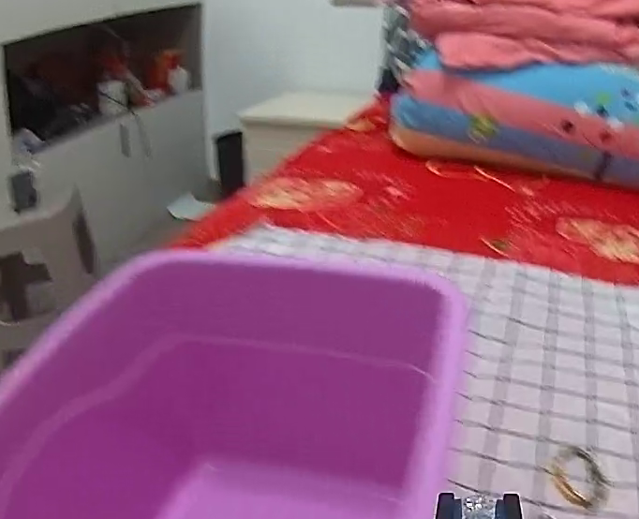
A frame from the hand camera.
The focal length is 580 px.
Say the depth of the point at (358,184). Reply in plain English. Around 1.12 metres.
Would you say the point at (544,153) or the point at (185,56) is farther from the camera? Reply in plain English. The point at (185,56), by depth.
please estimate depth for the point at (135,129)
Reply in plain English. It's about 2.07 metres away.
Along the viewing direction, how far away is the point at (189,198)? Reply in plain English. 2.46 metres.
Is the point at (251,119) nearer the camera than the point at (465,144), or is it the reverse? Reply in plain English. The point at (465,144), I think.
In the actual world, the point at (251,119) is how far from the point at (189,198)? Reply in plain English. I get 0.66 metres.
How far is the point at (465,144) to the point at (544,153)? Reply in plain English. Somewhere around 0.17 metres.
